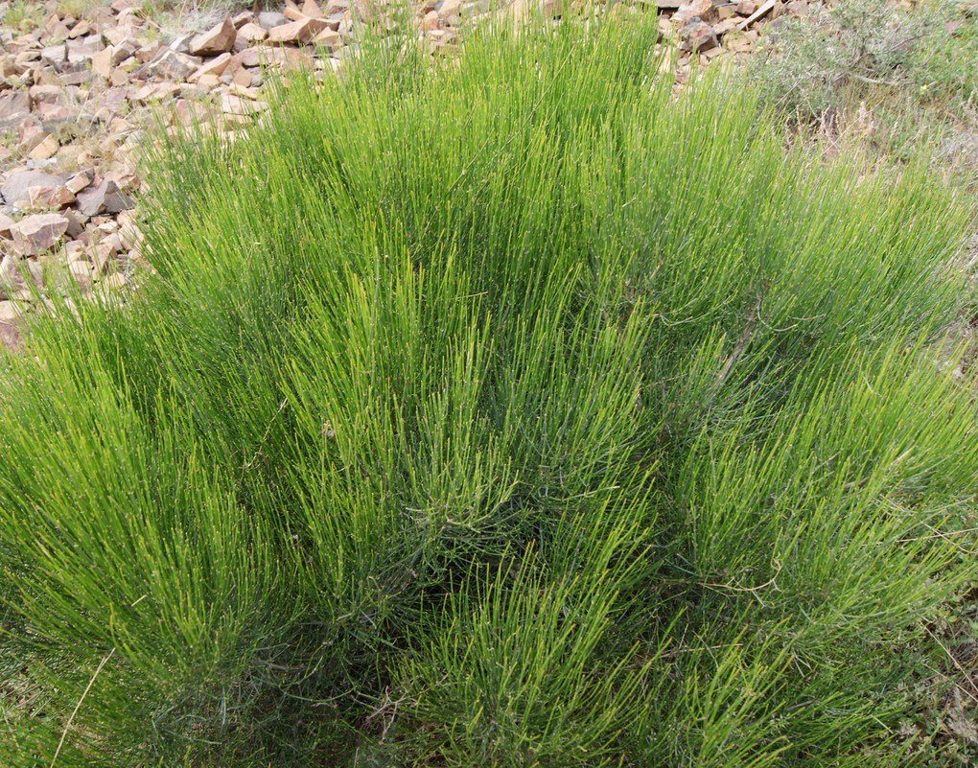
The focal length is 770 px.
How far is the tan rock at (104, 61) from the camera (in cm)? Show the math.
Edges: (104, 48), (105, 80)
Real span ≈ 19.5 cm
Apparent span = √((105 - 104)² + (80 - 48)²) = 32 px
Depth = focal length × real span / apparent span = 770 × 19.5 / 32 = 469.2 cm
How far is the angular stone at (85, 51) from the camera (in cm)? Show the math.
Edges: (66, 54), (104, 45)
Real span ≈ 25.4 cm
Apparent span = √((104 - 66)² + (54 - 45)²) = 39 px
Depth = focal length × real span / apparent span = 770 × 25.4 / 39 = 501.5 cm
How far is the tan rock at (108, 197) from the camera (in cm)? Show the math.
Edges: (76, 202), (132, 202)
Real span ≈ 26.6 cm
Apparent span = 132 - 76 = 56 px
Depth = focal length × real span / apparent span = 770 × 26.6 / 56 = 365.8 cm
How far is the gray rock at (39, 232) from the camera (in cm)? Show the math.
Edges: (10, 229), (67, 229)
Real span ≈ 25.4 cm
Apparent span = 67 - 10 = 57 px
Depth = focal length × real span / apparent span = 770 × 25.4 / 57 = 343.1 cm
